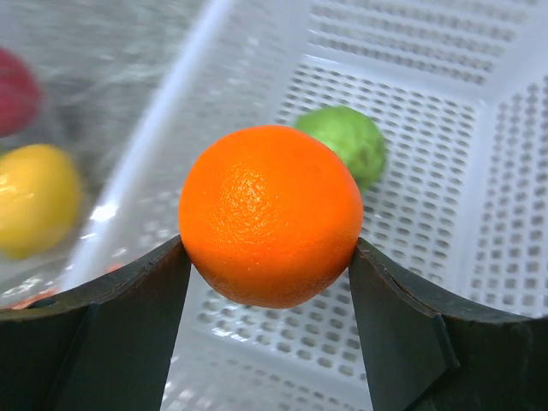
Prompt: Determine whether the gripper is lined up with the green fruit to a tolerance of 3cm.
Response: no

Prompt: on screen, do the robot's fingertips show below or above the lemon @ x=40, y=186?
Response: below

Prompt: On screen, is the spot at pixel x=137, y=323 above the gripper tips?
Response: no

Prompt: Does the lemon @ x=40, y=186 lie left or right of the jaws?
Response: left

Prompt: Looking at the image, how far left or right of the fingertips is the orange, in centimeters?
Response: 0.2 to the right

